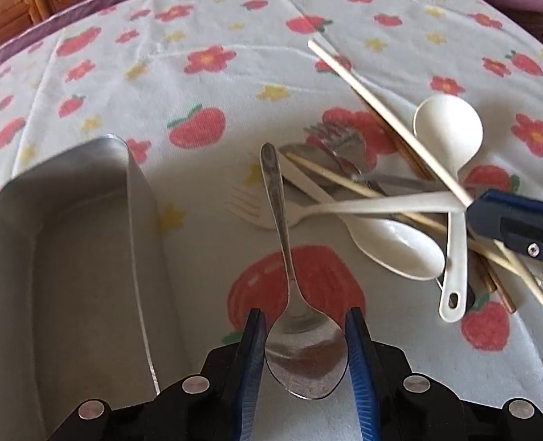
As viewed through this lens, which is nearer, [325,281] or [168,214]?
[325,281]

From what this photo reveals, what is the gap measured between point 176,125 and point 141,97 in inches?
2.75

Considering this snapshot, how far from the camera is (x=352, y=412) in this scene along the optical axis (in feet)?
0.520

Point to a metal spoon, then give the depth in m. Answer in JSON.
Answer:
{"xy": [301, 350], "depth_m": 0.134}

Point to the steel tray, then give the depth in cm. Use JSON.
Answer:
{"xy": [21, 253], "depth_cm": 21.5}

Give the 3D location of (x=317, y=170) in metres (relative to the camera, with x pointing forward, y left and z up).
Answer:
(0.231, -0.030, 0.034)

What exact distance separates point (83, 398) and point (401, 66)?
380 mm

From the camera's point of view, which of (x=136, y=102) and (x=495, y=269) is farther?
(x=136, y=102)

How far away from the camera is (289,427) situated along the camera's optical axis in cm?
15.8

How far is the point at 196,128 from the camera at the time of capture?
0.279 m

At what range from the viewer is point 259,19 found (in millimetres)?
378

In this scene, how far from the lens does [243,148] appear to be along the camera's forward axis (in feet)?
0.855

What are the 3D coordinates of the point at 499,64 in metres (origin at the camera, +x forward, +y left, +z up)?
(0.307, -0.253, 0.182)

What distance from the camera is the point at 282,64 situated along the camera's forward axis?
317 millimetres

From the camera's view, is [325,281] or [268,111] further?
[268,111]

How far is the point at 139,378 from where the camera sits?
178 millimetres

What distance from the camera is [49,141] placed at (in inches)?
11.92

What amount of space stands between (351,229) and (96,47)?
0.432 m

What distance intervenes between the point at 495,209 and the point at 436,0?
442 millimetres
